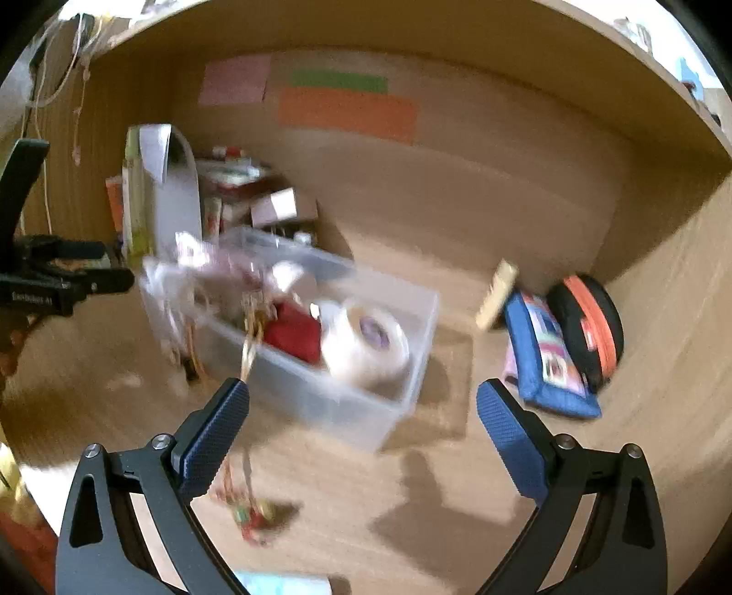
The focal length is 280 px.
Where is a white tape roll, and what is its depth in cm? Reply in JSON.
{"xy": [364, 348], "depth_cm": 17.7}
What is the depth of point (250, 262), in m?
0.258
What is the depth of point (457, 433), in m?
0.232
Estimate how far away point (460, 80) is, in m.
0.261
